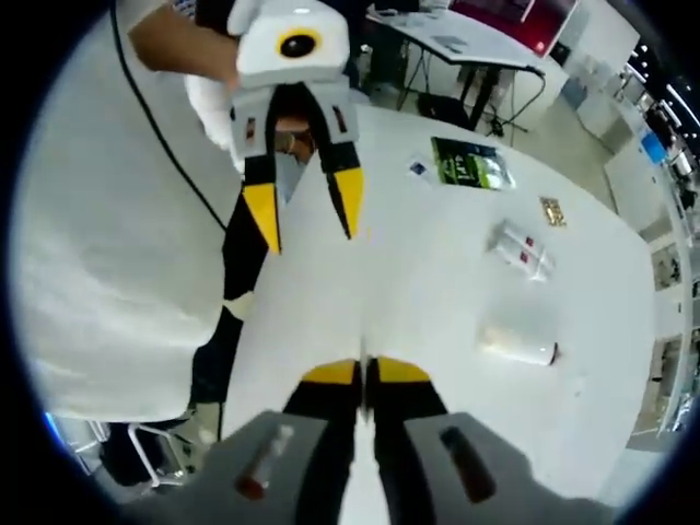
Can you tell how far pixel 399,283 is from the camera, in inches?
~12 inches
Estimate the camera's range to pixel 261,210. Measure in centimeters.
~13 centimeters
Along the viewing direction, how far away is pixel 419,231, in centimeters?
~32 centimeters
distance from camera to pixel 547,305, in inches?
~11 inches
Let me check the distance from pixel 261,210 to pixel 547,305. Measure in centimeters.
~41 centimeters
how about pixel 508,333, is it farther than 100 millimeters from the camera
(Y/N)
Y
